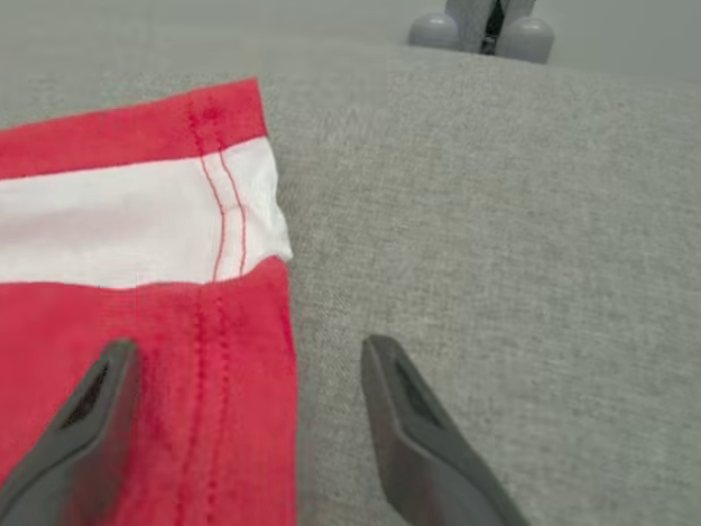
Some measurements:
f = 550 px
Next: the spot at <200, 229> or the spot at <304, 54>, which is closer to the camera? the spot at <200, 229>
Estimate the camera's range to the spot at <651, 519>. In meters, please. 0.106 m
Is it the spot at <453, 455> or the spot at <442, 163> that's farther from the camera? the spot at <442, 163>
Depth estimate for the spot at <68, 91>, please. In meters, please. 0.188 m
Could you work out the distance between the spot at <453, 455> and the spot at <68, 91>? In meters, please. 0.182 m
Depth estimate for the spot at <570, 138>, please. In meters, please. 0.179 m
